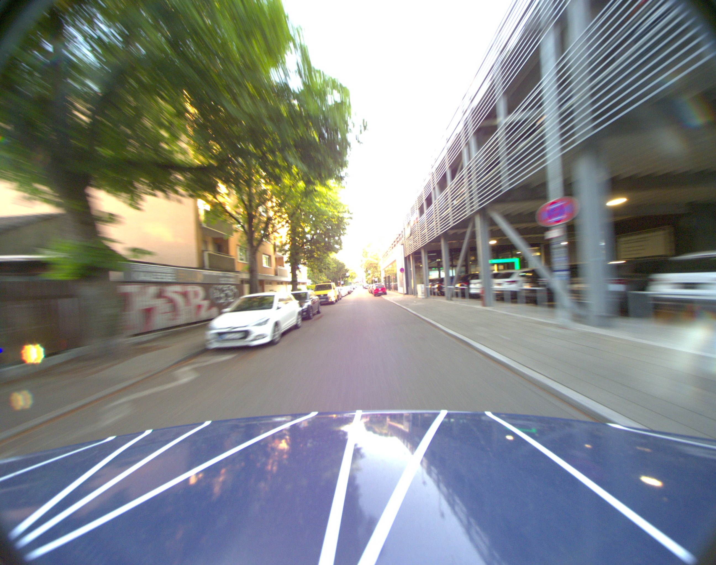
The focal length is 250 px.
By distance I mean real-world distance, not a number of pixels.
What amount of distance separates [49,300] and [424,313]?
12003mm

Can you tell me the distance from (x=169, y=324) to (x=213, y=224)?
6.85 m

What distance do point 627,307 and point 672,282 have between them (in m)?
1.46

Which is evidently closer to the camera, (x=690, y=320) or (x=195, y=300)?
(x=690, y=320)

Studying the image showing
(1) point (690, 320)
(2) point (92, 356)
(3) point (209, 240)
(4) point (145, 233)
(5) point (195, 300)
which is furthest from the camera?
(3) point (209, 240)

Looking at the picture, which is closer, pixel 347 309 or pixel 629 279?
pixel 629 279

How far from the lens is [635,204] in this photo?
49.2 feet

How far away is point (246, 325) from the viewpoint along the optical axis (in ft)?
21.1

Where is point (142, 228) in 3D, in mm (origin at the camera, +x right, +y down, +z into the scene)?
(-12932, -3398, 15017)

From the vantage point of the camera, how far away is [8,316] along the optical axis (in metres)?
4.96

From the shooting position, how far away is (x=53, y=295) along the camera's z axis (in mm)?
5708

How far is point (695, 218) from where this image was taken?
51.8 ft

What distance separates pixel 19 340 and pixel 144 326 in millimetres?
2889

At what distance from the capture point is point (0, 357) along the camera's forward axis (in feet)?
15.9

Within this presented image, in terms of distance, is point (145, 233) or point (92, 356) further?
point (145, 233)

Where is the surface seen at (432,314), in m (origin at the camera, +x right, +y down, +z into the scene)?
(3.34, 1.34, 11.42)

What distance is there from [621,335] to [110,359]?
1167 cm

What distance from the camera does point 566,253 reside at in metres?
29.0

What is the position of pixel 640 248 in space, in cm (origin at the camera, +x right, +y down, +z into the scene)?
(2084, -273, 1864)

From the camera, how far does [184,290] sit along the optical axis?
9.96m

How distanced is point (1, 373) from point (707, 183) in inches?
927

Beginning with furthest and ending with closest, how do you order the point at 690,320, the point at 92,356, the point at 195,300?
the point at 195,300
the point at 92,356
the point at 690,320

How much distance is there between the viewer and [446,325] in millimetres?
8531
